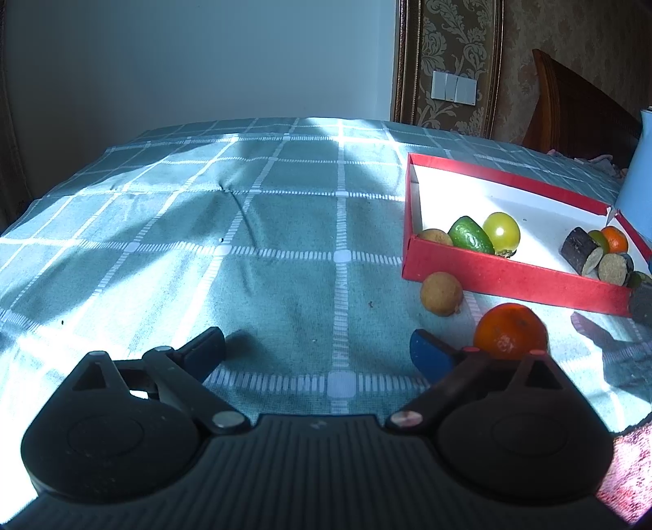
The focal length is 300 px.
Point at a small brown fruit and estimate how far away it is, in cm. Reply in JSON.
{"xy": [441, 293], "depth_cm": 16.4}
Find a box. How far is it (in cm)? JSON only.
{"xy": [509, 277], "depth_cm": 17.1}
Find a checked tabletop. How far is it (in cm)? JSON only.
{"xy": [245, 252], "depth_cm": 22.1}
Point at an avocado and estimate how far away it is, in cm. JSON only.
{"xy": [470, 234], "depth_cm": 19.9}
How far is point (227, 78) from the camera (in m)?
0.703
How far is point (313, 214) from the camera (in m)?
0.270
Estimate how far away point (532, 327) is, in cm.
12.3
